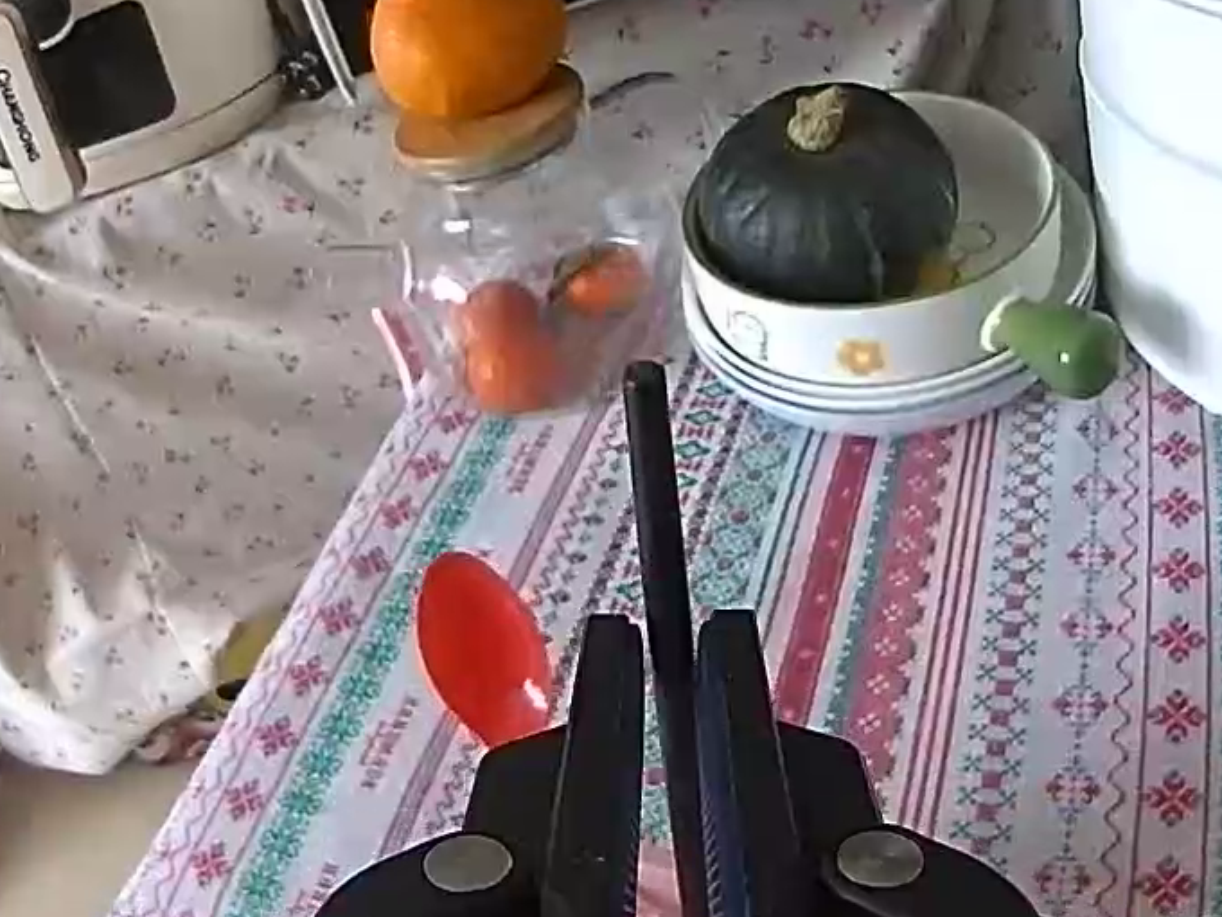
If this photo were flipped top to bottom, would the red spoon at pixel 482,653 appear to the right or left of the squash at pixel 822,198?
left
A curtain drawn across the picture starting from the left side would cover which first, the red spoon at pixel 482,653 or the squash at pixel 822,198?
the red spoon
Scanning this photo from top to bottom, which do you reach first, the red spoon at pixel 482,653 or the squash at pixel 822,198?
the squash
